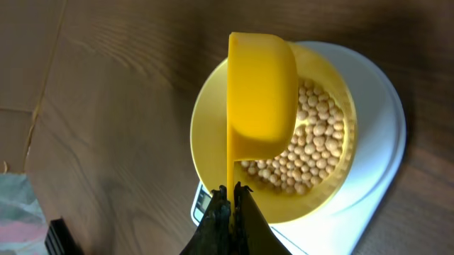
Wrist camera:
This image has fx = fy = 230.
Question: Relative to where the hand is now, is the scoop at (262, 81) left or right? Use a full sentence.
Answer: The side of the gripper that the scoop at (262, 81) is on is the right.

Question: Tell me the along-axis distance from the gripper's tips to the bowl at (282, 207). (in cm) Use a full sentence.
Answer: The axial distance from the jaws to the bowl at (282, 207) is 4.6 centimeters.

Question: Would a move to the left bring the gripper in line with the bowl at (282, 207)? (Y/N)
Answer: N

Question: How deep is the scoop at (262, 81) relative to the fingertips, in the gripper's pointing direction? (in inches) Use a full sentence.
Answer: The gripper's remaining advance to be level with the scoop at (262, 81) is 0.8 inches.

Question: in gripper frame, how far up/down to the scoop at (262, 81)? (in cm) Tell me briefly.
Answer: It's 4.9 centimeters up in the gripper's frame.

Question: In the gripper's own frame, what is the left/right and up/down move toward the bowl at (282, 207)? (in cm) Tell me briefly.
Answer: You'd move 3.8 centimeters right and 4.2 centimeters down.

